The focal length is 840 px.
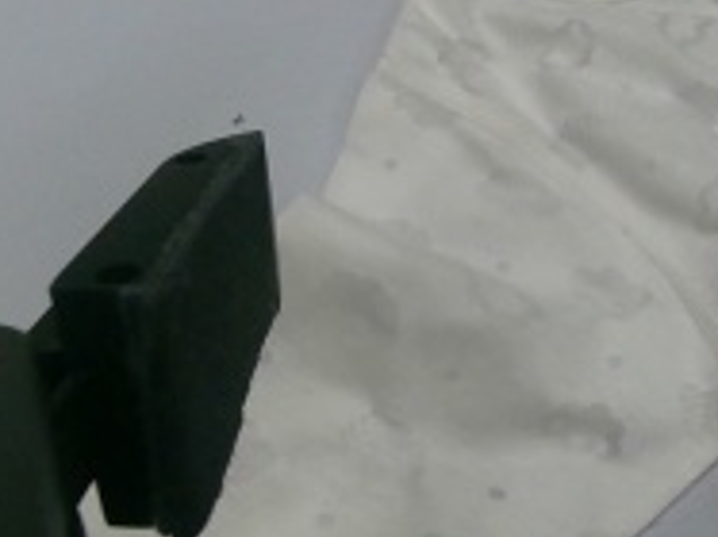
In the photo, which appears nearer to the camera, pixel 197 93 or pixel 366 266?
pixel 366 266

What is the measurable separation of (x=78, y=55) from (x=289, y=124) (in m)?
0.063

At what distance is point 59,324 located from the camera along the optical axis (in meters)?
0.080

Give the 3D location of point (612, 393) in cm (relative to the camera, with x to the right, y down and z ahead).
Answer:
(6.0, 3.0, 19.1)

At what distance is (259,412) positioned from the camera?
7.67 inches

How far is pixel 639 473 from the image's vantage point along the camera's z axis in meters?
0.183

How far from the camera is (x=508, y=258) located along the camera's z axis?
8.21 inches

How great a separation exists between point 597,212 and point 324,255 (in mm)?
71

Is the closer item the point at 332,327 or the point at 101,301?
the point at 101,301

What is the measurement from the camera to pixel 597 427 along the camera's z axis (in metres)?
0.188

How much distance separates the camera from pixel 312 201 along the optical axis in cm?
21.8

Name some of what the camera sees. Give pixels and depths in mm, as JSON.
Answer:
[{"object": "garment", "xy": [574, 289], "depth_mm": 204}]

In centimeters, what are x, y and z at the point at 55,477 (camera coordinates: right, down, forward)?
(-2.2, 1.6, 6.6)

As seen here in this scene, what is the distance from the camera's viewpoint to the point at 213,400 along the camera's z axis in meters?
0.091

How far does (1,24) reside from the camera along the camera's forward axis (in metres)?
0.250

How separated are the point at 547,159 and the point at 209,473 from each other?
0.155m

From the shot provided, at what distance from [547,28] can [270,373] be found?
0.416 feet

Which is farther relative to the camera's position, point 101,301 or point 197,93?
point 197,93
